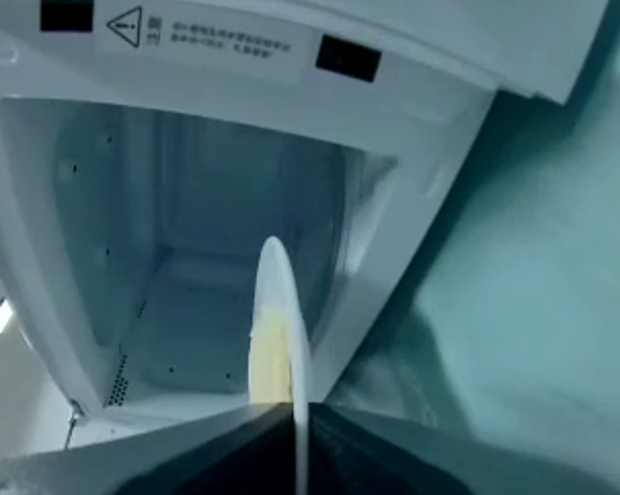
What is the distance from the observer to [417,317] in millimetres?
180

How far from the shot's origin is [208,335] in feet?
1.179

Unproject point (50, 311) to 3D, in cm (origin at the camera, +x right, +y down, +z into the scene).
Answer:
(-16.5, 4.1, 16.0)

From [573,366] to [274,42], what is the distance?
15.0cm

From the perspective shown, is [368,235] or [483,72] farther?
[368,235]

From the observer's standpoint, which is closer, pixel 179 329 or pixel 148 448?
pixel 148 448

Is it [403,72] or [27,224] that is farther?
[27,224]

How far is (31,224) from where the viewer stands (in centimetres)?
12.9

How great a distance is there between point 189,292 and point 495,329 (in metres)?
0.375

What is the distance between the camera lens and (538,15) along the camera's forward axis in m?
0.065

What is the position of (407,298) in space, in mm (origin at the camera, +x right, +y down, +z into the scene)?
(63, 33, 193)

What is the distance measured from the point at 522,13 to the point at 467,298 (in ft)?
0.399

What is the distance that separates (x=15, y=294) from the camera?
147mm

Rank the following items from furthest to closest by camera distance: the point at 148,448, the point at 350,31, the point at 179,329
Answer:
the point at 179,329, the point at 350,31, the point at 148,448

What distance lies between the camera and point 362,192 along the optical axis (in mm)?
171

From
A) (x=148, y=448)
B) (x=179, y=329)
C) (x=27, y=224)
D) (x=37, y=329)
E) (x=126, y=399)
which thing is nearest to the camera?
(x=148, y=448)

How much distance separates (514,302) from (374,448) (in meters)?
0.086

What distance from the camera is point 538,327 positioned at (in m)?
0.101

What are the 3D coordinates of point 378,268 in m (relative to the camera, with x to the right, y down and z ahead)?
(0.038, 0.011, 0.168)

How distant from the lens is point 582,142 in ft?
0.300

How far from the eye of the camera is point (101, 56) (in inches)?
3.41

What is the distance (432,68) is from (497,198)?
0.223ft

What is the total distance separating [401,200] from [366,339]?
0.427 ft
